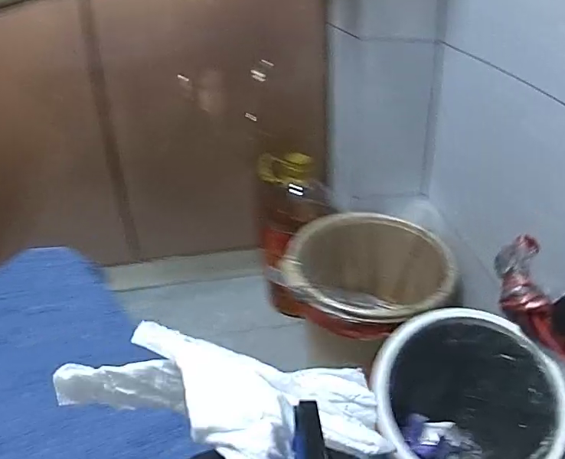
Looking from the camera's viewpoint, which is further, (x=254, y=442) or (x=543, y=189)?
(x=543, y=189)

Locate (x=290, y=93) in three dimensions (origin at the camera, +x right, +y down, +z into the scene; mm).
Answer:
(17, -278, 934)

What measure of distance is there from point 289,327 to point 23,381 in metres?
0.735

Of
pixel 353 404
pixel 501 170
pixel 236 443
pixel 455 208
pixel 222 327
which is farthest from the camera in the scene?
pixel 222 327

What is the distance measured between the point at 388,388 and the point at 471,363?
0.579ft

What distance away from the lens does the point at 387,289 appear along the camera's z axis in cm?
91.6

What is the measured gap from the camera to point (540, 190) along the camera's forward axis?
0.538 m

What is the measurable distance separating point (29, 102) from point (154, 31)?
29.0cm

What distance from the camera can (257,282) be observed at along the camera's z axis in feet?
3.747

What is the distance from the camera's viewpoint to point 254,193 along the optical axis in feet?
3.425

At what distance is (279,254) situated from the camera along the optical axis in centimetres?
97.6

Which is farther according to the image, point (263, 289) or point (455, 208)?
point (263, 289)

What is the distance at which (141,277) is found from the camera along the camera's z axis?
1115 mm

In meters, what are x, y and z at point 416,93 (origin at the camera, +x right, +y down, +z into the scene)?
(0.234, -0.243, 0.783)

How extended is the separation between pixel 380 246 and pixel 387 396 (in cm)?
44.2

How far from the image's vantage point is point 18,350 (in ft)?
1.141

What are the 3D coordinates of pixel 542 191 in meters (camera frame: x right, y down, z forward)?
(0.328, -0.057, 0.532)

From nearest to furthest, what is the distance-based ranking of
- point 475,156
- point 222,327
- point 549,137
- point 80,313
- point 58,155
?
1. point 80,313
2. point 549,137
3. point 475,156
4. point 58,155
5. point 222,327

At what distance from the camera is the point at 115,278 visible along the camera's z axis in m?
1.105

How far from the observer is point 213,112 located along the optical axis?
92.8cm

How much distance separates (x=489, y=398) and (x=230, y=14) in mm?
790

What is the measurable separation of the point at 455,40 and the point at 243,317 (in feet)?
2.378

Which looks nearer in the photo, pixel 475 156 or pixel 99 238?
pixel 475 156
